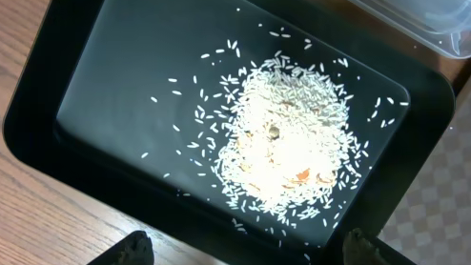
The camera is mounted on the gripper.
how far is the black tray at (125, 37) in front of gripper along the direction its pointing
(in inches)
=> About 7.0in, forward only.
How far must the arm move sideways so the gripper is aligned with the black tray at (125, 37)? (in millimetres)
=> About 93mm left, I think.
